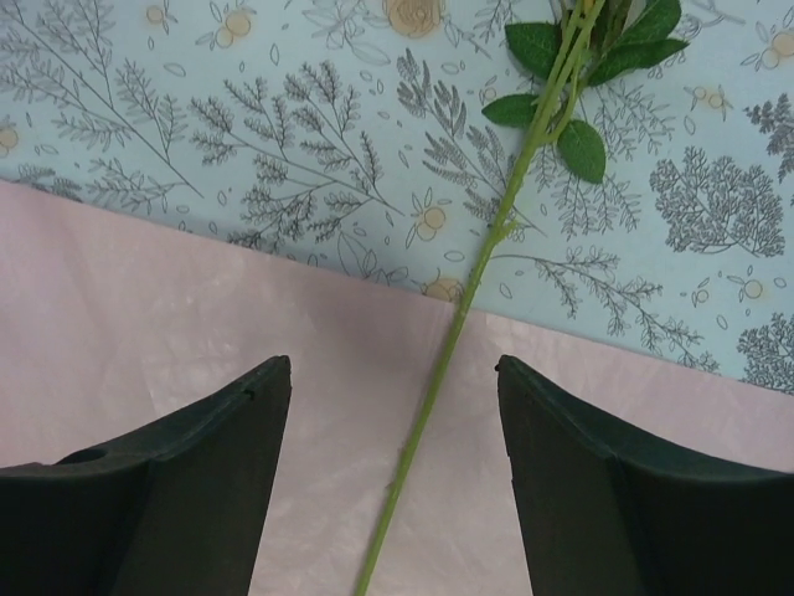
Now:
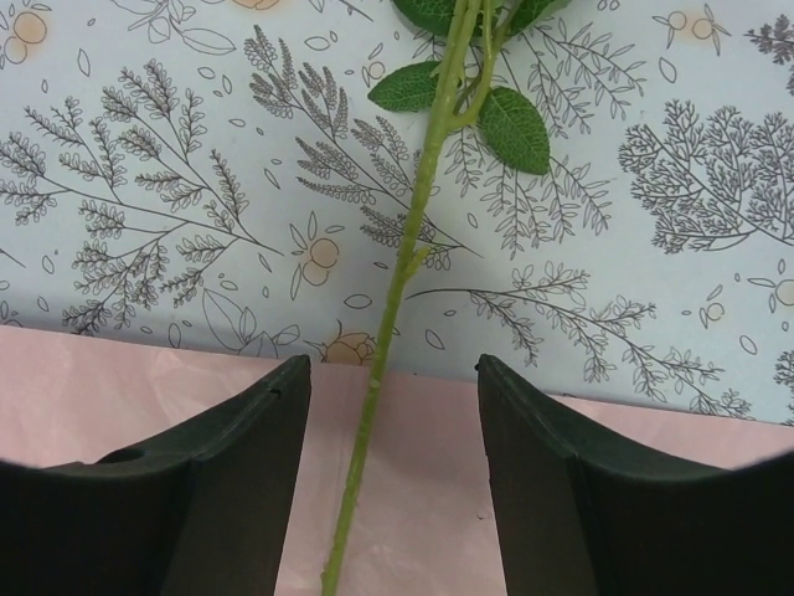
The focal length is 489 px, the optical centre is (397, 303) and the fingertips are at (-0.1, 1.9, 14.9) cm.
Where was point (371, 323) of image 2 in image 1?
[462, 273]
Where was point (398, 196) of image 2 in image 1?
[494, 185]
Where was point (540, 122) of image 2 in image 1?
[602, 148]
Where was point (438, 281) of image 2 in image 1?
[514, 249]
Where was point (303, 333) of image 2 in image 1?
[410, 274]
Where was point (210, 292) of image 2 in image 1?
[344, 235]
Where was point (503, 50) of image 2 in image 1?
[580, 94]
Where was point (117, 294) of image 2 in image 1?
[272, 227]
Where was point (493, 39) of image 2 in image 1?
[577, 86]
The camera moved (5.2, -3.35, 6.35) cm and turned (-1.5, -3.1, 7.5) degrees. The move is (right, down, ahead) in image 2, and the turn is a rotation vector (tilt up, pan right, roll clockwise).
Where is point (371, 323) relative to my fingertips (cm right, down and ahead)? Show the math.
Same point in image 1: (462, 273)
Lens distortion: small
Without the rotation = (462, 273) rotated by (1.5, 3.1, -7.5) degrees = (484, 250)
Disparity in x = 484 - 371 = 113 px
Pixels from centre = 484 - 397 = 87 px
Depth = (focal length × move right - pixels from centre × move ahead) / disparity = (489 × 5.2 - 87 × 6.35) / 113 = (2542.8 - 552.45) / 113 = 1990.35 / 113 = 17.6 cm
Right of the camera = (x - centre x) × depth / focal length = (371 - 397) × 17.6 / 489 = -0.9 cm
Down from the camera = (y - centre y) × depth / focal length = (323 - 303) × 17.6 / 489 = 0.7 cm
Offset = (right, down, depth) - fingertips = (-0.9, 0.7, 17.6) - (-0.1, 1.9, 14.9) = (-0.8, -1.2, 2.7) cm
Between the fingers? no
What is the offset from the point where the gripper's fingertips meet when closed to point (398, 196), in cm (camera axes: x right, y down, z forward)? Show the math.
Same point in image 1: (494, 185)
Lens distortion: small
Without the rotation = (494, 185) rotated by (1.5, 3.1, -7.5) degrees = (505, 156)
Disparity in x = 505 - 398 = 107 px
Pixels from centre = 505 - 397 = 108 px
Depth = (focal length × move right - pixels from centre × move ahead) / disparity = (489 × 5.2 - 108 × 6.35) / 107 = (2542.8 - 685.8) / 107 = 1857 / 107 = 17.4 cm
Right of the camera = (x - centre x) × depth / focal length = (398 - 397) × 17.4 / 489 = 0.0 cm
Down from the camera = (y - centre y) × depth / focal length = (196 - 303) × 17.4 / 489 = -3.8 cm
Offset = (right, down, depth) - fingertips = (0.0, -3.8, 17.4) - (-0.1, 1.9, 14.9) = (0.1, -5.7, 2.5) cm
Between the fingers? no
